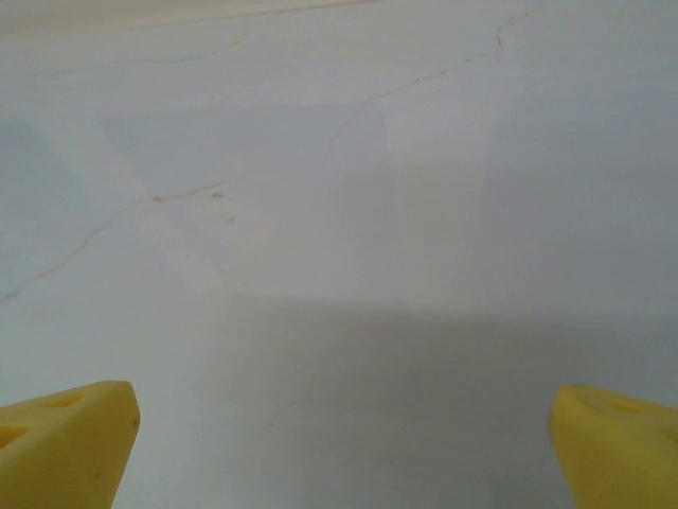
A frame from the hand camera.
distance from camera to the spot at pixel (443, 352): 0.17m
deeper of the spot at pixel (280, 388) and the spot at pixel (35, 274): the spot at pixel (35, 274)
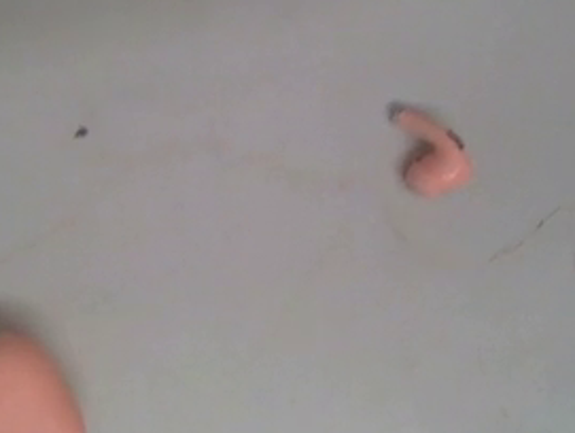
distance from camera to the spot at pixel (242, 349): 0.26m
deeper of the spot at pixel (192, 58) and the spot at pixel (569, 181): the spot at pixel (569, 181)
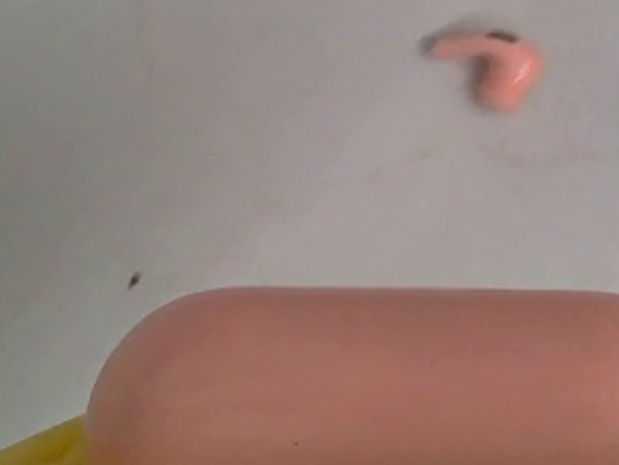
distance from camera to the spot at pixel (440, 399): 0.07m
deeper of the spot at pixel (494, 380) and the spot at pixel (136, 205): the spot at pixel (136, 205)
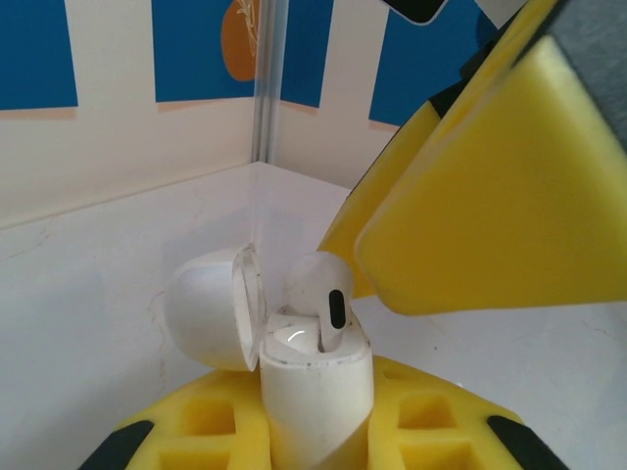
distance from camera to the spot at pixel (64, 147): 0.51m
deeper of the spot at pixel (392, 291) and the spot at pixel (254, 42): the spot at pixel (254, 42)
